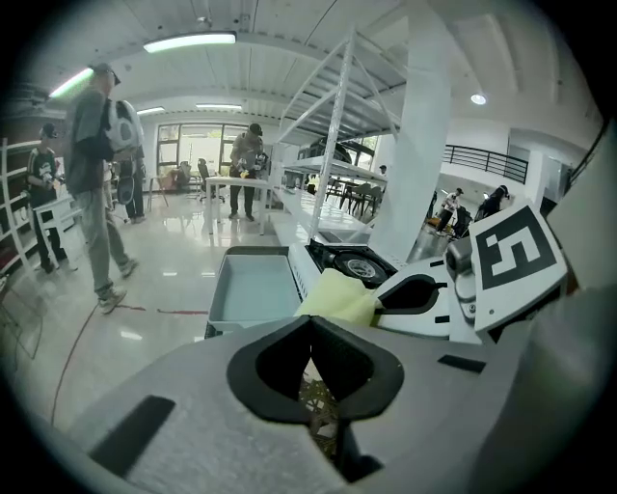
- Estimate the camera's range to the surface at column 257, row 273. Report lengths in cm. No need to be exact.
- ~36 cm
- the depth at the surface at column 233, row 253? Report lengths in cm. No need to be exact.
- ~44 cm
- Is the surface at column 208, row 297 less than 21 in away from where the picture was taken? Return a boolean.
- false
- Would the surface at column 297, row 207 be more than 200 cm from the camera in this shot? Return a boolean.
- false
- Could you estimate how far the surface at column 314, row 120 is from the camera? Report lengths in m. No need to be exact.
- ~1.08 m
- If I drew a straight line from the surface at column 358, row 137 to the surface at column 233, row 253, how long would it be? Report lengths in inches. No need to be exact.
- ~61 in
